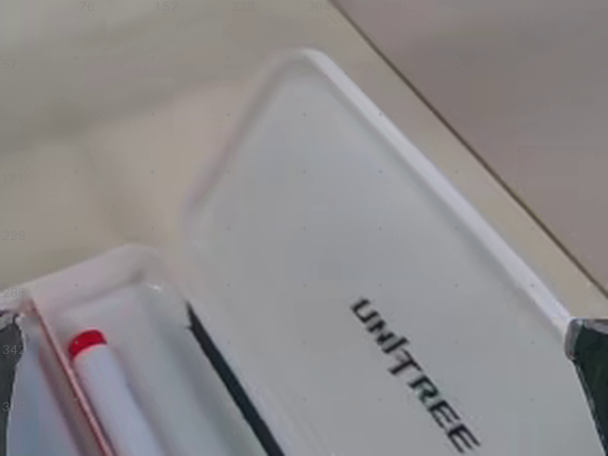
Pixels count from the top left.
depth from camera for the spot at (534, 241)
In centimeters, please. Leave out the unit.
33.7
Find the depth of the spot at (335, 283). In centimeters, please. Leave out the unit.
25.0
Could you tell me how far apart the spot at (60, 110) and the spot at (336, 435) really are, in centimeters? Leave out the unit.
19.0
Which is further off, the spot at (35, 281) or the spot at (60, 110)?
spot at (60, 110)
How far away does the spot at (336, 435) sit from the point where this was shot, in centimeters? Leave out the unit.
24.8
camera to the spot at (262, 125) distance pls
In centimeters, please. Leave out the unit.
27.1
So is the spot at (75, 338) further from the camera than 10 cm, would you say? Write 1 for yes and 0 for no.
1
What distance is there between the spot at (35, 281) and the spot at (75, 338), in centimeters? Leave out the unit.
2.8
